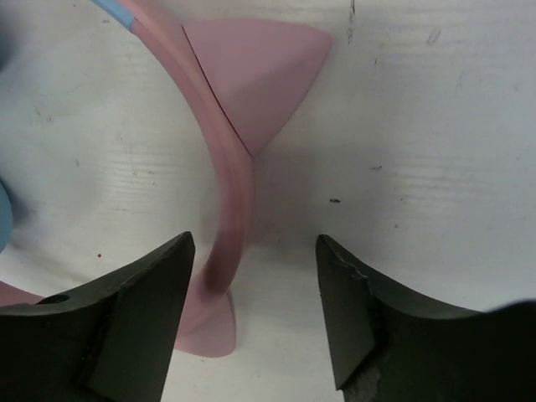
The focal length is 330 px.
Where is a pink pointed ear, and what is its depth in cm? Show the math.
Position in the image: (261, 64)
Edge pixels: (214, 92), (329, 36)
Apparent size = √((329 - 214)² + (92 - 36)²) = 128 px
Real size ≈ 4.9 cm
Depth = focal length × real size / apparent size = 330 × 4.9 / 128 = 12.6 cm
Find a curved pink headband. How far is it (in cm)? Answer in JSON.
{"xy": [244, 73], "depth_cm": 12.7}
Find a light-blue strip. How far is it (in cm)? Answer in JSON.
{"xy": [123, 16], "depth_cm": 11.4}
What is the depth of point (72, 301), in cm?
7.3
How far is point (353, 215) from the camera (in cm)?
14.1
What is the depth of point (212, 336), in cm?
19.2
